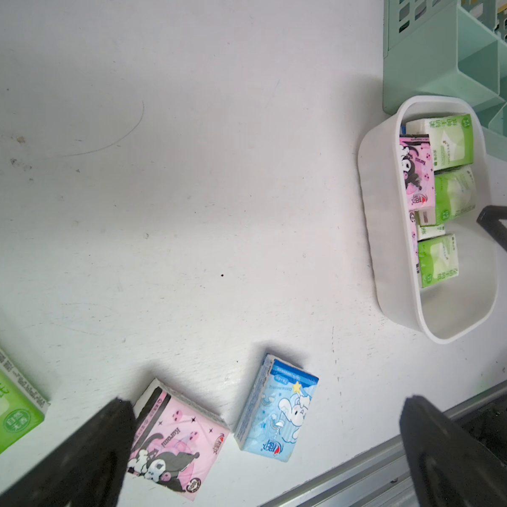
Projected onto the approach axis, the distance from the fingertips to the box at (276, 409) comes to 100 mm.
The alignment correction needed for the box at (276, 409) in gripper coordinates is 6 mm right and 140 mm down.
